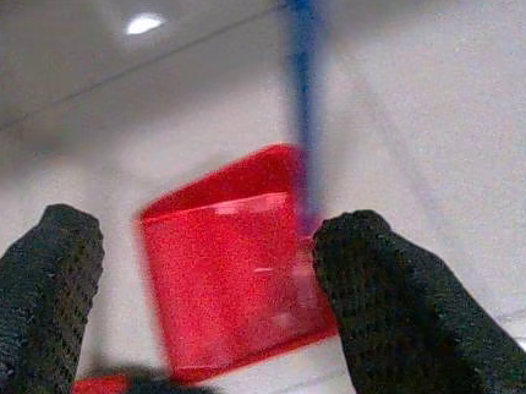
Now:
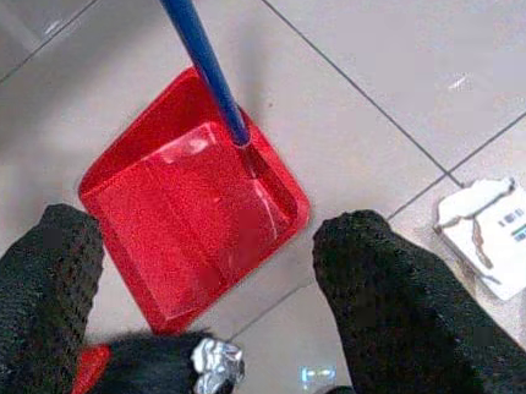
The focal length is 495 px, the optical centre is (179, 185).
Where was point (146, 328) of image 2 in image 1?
[162, 370]
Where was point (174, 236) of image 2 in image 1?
[213, 291]
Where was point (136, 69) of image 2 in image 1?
[224, 119]
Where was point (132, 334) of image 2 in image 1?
[149, 372]
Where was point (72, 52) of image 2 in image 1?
[169, 82]
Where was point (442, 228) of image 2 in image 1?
hidden
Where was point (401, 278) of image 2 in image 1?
on the gripper
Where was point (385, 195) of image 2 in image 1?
hidden
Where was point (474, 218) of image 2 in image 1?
hidden
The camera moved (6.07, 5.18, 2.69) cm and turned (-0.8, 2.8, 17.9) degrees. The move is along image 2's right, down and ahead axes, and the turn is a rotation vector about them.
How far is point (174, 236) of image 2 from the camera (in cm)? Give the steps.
In image 1: (213, 291)
Lens distortion: small
Without the rotation = (213, 291) rotated by (0.8, -2.8, -17.9) degrees = (219, 272)
Shift in x = 219 - 174 = 45 px
Pixels from centre = 219 - 179 = 40 px
Depth = (focal length × move right - pixels from centre × move ahead) / shift = (495 × 6.07 - 40 × 2.69) / 45 = (3004.65 - 107.6) / 45 = 2897.05 / 45 = 64.4 cm
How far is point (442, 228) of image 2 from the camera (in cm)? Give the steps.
In image 1: hidden, so can't triangulate
Depth by eye ≈ 55.1 cm
